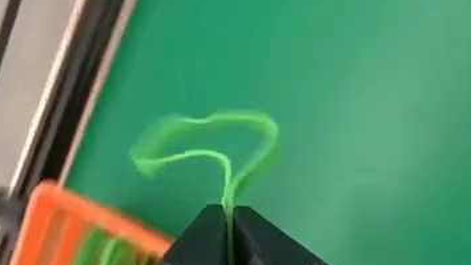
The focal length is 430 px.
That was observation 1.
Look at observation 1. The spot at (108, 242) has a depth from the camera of 244 mm.
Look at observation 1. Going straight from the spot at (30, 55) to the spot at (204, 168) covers 1519 mm.
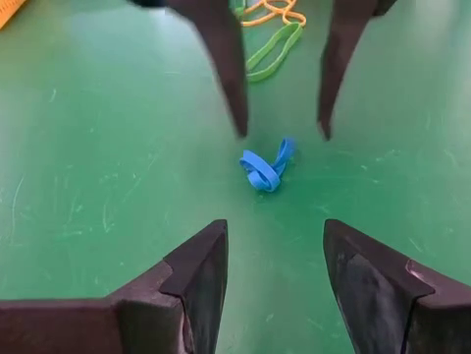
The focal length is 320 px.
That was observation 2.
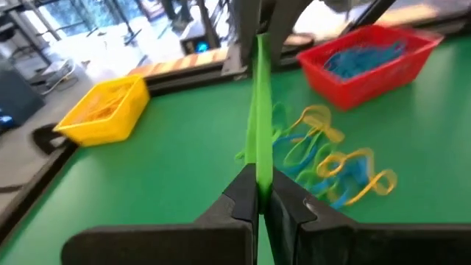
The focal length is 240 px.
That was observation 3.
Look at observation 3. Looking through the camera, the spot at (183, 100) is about 471 mm away.
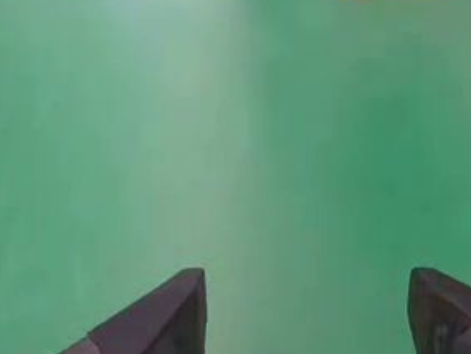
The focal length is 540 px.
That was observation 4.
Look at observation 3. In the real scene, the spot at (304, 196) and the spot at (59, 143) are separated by 520 mm, point to point.
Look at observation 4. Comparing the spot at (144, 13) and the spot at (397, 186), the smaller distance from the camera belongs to the spot at (397, 186).
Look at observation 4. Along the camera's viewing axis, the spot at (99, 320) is 160 mm out.
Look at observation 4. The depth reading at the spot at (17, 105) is 225 mm.
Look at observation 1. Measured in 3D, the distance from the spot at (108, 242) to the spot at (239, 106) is 112 mm.
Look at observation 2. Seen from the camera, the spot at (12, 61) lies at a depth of 326 mm.
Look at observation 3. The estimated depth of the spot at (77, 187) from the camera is 361 mm.
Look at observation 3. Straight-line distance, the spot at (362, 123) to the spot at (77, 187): 423 mm.
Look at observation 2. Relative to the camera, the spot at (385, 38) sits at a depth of 260 mm.
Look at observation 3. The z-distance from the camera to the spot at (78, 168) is 396 mm.
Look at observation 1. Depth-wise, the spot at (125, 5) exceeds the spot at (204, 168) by 42 mm.
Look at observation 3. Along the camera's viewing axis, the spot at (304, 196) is 73 mm out.
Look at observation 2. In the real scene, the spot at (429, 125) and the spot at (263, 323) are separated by 158 mm, point to point.
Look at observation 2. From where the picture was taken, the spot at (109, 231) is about 183 mm away.
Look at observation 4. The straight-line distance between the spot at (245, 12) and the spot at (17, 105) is 110 mm.
